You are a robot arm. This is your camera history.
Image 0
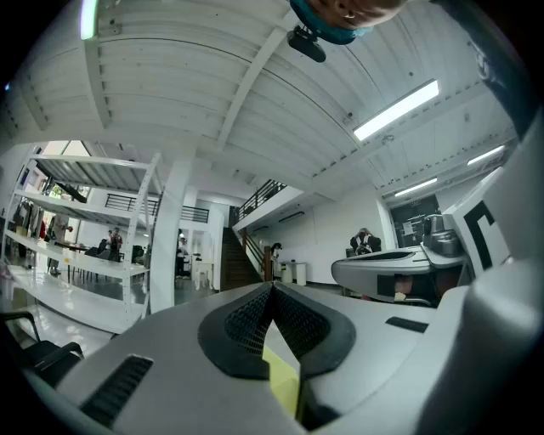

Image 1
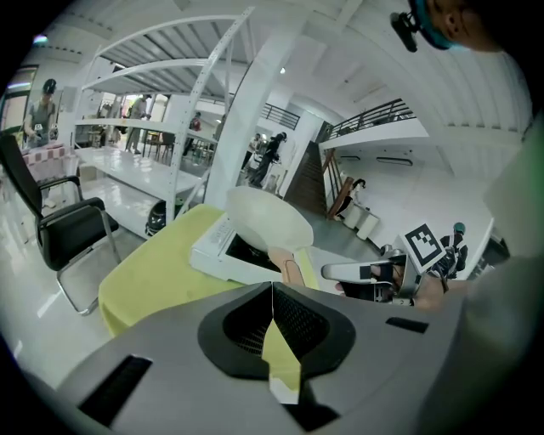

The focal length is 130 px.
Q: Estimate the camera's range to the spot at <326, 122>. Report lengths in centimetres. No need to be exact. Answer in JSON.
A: {"answer_cm": 489}
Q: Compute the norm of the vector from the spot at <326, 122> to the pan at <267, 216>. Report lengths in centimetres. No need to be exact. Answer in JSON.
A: {"answer_cm": 679}
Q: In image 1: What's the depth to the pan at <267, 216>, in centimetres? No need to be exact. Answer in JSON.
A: {"answer_cm": 50}
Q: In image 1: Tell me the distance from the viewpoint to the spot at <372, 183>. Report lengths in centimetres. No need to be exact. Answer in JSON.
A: {"answer_cm": 298}
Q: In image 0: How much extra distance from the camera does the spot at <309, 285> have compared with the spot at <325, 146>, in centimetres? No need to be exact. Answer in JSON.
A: {"answer_cm": 149}
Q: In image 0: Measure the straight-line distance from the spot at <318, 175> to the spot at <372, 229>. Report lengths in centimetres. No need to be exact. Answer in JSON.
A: {"answer_cm": 174}
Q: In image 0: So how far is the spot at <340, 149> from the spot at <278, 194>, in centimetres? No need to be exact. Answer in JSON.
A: {"answer_cm": 196}
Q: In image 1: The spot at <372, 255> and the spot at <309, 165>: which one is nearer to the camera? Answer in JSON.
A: {"answer": "spot at <372, 255>"}
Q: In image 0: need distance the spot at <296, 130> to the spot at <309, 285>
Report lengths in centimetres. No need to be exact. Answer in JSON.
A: {"answer_cm": 363}
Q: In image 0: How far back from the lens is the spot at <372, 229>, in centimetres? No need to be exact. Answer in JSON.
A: {"answer_cm": 247}
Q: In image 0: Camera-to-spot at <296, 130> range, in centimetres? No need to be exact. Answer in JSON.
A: {"answer_cm": 157}
